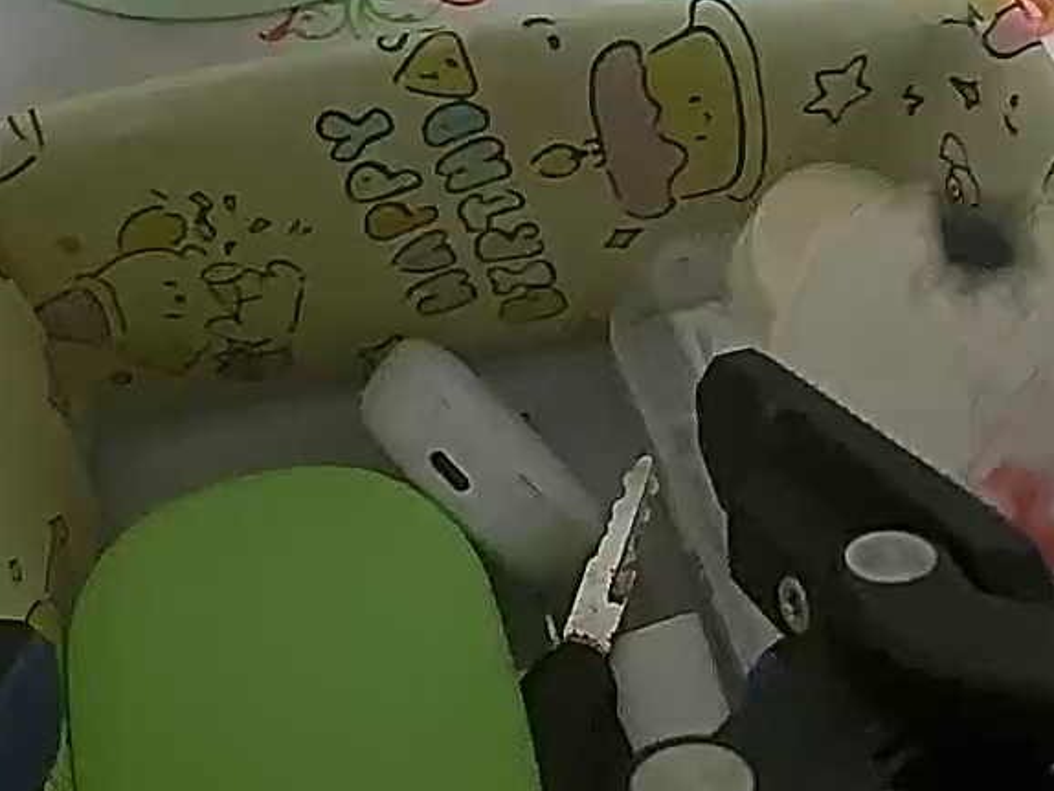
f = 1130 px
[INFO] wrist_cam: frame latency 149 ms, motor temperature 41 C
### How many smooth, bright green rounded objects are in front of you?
Just one

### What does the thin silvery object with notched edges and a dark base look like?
It looks like the metal blade of a key.

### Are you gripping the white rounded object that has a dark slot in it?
No, not gripping it

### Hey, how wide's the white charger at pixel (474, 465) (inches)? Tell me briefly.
Looks like 0.8 in.

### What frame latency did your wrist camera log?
The logged frame latency was 149 ms.

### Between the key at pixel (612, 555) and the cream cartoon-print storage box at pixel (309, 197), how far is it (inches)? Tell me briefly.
Close to 3.2 in.

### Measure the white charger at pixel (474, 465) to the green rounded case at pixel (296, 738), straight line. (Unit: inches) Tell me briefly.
~2.1 in

